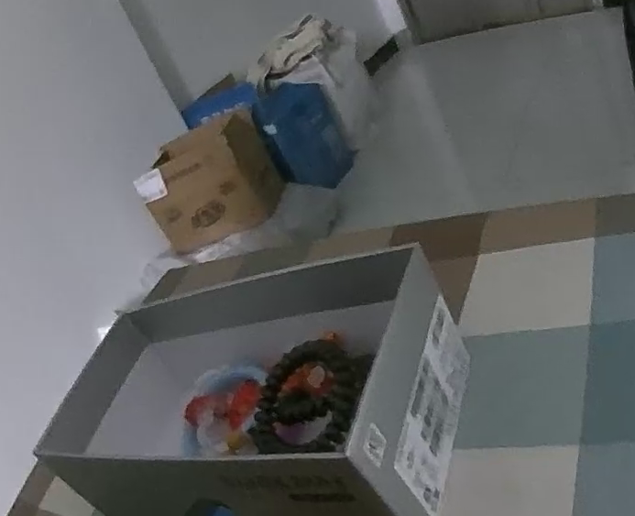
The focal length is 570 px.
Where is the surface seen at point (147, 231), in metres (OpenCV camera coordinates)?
(-0.420, -0.073, 1.341)

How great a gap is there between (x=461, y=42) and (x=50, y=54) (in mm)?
1724

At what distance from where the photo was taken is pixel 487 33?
2.28 m

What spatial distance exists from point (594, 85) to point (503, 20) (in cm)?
101.3

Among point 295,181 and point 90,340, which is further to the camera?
point 295,181

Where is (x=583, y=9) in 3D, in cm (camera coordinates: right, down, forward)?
(104.3, -110.9, 206.7)

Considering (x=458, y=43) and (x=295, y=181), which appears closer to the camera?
(x=295, y=181)

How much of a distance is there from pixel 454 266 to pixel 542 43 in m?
1.94

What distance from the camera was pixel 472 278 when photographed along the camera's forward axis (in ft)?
0.93

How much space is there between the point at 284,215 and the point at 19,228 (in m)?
0.59

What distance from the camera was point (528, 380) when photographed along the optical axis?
0.21m

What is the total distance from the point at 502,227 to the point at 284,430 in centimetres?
16.7

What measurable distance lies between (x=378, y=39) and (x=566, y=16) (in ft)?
2.69

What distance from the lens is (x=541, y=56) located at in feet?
5.82

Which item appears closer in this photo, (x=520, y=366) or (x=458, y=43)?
(x=520, y=366)

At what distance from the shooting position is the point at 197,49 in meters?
1.54

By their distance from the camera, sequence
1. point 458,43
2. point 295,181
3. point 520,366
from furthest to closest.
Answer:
1. point 458,43
2. point 295,181
3. point 520,366

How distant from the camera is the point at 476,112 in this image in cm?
158.7

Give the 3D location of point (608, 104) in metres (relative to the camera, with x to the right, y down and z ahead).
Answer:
(0.726, -0.427, 1.298)

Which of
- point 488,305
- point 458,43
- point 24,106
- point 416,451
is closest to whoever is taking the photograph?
point 416,451

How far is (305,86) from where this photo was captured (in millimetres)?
1468

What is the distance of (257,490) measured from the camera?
0.17 metres

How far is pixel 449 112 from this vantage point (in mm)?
1667
